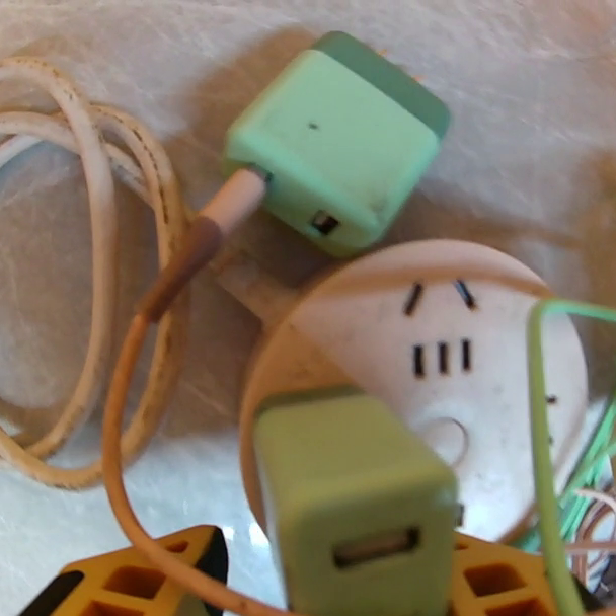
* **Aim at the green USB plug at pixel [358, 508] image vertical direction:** up
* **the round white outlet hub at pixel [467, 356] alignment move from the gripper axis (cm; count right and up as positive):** 3.6, 3.3
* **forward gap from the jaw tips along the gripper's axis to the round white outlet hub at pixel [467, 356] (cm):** 2.5
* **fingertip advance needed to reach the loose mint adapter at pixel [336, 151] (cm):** 3.7
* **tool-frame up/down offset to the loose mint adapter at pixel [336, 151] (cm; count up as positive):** 7.8
